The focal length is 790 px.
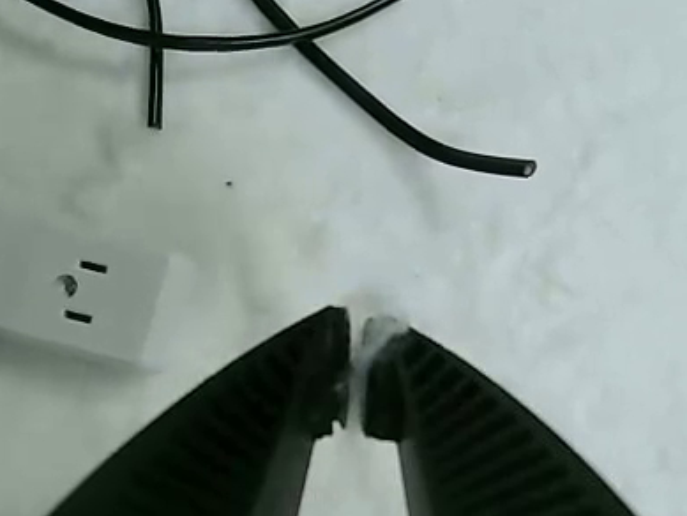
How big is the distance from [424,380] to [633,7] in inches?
5.78

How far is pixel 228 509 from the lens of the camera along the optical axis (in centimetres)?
9.1

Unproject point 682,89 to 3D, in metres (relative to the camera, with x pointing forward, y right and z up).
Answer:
(0.213, 0.093, 0.046)

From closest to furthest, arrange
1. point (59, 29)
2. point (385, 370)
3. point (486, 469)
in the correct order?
point (486, 469) → point (385, 370) → point (59, 29)

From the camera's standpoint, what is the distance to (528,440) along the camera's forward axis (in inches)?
4.11

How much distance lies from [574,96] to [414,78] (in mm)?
44

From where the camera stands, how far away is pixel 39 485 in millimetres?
202

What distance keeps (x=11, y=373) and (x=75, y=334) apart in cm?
3.2

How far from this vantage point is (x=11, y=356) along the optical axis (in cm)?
20.7

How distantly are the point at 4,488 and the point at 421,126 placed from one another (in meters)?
0.138

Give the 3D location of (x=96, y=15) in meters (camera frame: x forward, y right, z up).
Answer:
(0.220, -0.067, 0.066)

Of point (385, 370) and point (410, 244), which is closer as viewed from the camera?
point (385, 370)

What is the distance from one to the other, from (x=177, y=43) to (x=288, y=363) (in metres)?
0.122

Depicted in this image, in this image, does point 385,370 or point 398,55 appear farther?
point 398,55

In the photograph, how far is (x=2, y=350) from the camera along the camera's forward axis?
0.207 metres

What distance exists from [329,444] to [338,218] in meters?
0.058

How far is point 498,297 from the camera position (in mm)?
205

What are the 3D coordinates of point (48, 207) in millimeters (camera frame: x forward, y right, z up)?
(212, -76, 13)

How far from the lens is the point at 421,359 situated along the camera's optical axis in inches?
5.03

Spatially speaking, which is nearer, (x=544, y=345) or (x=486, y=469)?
(x=486, y=469)

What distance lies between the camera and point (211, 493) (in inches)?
3.69

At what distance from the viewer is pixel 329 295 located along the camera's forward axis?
207mm

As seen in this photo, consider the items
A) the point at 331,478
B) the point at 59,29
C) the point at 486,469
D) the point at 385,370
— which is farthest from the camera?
the point at 59,29
